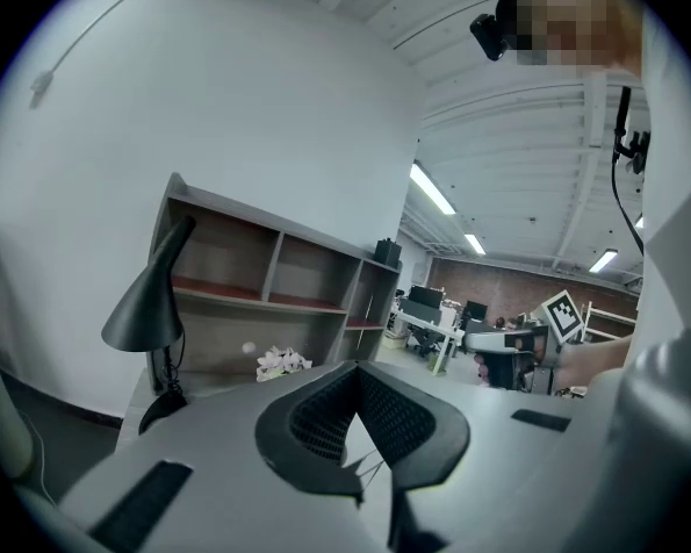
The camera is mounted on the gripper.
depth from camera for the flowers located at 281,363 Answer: 49.6 centimetres, roughly.
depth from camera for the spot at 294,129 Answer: 55.7 centimetres, roughly.
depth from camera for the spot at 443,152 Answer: 170.2 centimetres, roughly.
